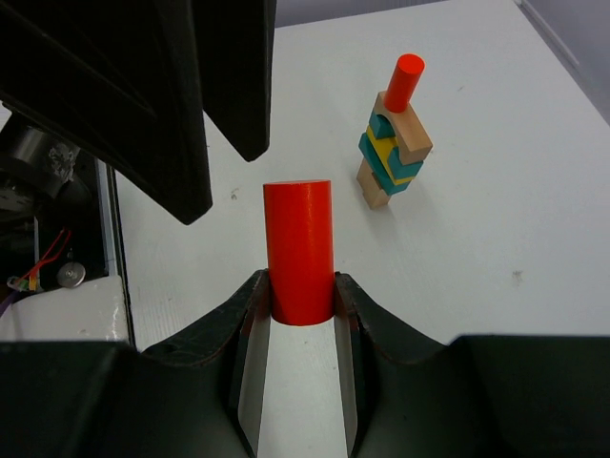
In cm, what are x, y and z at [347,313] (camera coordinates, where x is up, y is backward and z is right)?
(-2.2, -9.8, 1.2)

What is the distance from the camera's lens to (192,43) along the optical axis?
95 millimetres

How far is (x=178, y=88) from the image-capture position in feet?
0.314

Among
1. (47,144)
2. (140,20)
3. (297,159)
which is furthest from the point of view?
(297,159)

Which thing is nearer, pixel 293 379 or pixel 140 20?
pixel 140 20

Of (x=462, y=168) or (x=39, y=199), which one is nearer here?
(x=39, y=199)

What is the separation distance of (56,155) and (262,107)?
0.949 ft

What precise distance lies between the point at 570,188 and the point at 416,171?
10.70 inches

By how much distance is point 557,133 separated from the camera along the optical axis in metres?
0.539

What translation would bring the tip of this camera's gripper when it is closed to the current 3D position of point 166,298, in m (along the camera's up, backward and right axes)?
(-0.057, -0.263, -0.149)

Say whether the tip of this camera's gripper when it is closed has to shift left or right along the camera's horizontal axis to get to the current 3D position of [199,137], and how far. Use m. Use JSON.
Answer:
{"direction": "left", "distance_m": 0.029}

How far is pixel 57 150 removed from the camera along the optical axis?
352 millimetres

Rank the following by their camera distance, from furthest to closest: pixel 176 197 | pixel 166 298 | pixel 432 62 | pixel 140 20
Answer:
pixel 432 62
pixel 166 298
pixel 176 197
pixel 140 20

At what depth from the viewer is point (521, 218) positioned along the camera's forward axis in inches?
18.76

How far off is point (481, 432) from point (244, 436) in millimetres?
68

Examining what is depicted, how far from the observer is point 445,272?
440 mm

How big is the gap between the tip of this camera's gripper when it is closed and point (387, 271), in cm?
30.6

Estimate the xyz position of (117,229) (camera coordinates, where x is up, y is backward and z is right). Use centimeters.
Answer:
(-0.2, -44.4, -21.9)

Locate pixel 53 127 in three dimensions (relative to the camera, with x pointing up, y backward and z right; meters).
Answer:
(0.028, -0.104, -0.070)

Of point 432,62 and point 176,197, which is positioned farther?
point 432,62

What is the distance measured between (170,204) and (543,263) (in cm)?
47.5

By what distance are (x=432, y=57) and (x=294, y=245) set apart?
1.892 feet

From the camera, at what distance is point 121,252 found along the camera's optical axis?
435mm

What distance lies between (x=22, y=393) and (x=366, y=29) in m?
0.681

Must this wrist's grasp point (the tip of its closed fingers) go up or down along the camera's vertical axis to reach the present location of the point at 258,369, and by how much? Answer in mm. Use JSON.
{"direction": "down", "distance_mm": 21}

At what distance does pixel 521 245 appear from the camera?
0.460 metres

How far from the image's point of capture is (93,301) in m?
0.403
